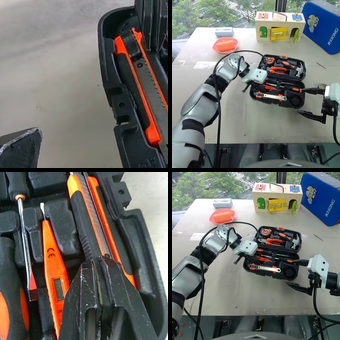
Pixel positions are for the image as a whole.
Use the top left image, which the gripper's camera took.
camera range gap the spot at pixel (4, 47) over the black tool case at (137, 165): 12.5 cm
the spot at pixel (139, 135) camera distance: 18.8 cm
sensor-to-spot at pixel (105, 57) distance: 23.9 cm
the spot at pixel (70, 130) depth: 22.4 cm
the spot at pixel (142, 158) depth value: 17.7 cm
